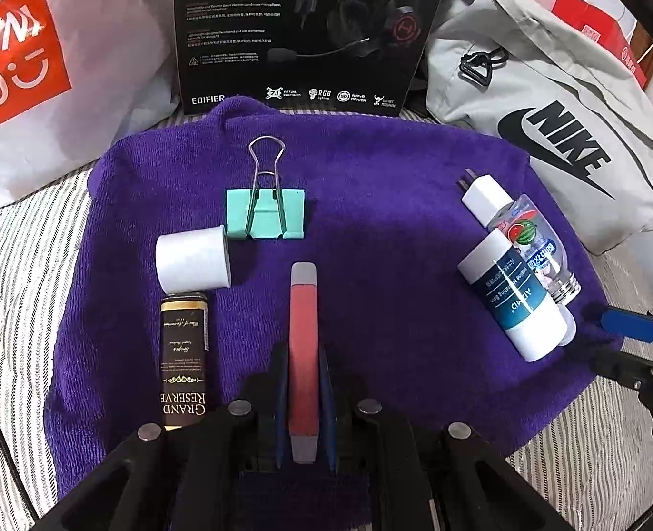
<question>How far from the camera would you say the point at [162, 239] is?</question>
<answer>11.4 cm</answer>
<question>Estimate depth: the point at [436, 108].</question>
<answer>26.1 cm</answer>
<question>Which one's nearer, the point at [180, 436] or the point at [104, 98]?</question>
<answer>The point at [180, 436]</answer>
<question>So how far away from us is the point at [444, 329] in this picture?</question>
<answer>14.8 cm</answer>
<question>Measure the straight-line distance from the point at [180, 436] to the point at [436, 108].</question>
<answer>33.1 cm</answer>
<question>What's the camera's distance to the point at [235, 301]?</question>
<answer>13.4 cm</answer>
